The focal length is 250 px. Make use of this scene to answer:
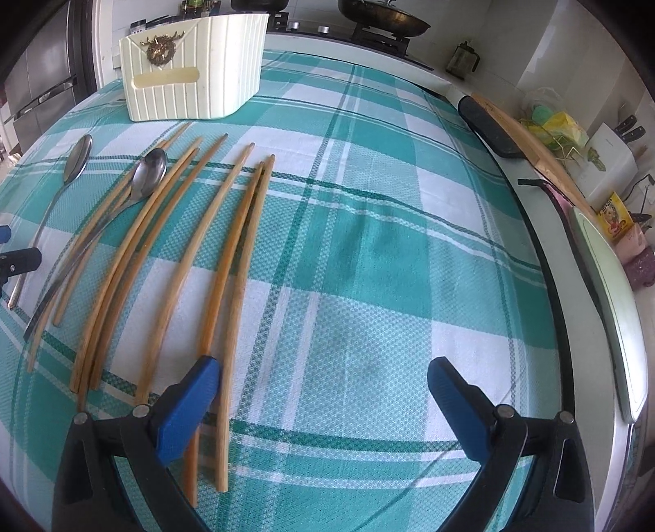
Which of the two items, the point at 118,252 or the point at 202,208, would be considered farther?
the point at 202,208

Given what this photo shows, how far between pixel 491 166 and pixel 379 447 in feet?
1.38

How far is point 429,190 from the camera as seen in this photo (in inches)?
8.54

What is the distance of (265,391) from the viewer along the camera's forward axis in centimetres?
11.2

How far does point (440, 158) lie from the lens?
10.23 inches

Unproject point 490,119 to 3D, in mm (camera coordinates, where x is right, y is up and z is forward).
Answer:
(297, 289, 299)

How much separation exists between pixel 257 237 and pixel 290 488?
143 mm

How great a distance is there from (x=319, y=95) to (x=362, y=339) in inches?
13.26

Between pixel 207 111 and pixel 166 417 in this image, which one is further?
pixel 207 111

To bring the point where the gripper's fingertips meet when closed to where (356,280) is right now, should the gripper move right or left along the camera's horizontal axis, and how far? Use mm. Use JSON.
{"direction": "right", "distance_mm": 19}

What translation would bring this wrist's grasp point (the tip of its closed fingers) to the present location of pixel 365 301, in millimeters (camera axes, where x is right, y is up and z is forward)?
(24, 26, 16)

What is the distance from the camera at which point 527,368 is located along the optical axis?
0.475ft

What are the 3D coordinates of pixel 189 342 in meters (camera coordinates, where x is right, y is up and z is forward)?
(-0.069, -0.030, 0.114)

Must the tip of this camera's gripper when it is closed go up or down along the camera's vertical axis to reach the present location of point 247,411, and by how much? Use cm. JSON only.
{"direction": "down", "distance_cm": 2.5}

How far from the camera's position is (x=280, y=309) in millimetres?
134

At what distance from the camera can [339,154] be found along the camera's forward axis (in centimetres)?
21.4

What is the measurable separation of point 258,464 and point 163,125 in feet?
1.06

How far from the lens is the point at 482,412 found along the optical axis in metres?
0.06

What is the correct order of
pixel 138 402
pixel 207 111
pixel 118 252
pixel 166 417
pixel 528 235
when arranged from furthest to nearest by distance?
pixel 528 235, pixel 207 111, pixel 118 252, pixel 138 402, pixel 166 417

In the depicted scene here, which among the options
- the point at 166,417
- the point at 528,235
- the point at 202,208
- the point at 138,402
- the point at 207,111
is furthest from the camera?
the point at 528,235

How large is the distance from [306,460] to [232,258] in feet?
0.38

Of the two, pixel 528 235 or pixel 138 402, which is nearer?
pixel 138 402

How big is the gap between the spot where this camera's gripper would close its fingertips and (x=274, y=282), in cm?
4.8

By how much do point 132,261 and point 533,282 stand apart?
34.9 centimetres

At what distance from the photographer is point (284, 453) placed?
9.8 cm

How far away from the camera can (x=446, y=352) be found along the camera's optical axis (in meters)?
0.14

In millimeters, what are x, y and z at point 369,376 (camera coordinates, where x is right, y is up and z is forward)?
(25, -49, 125)
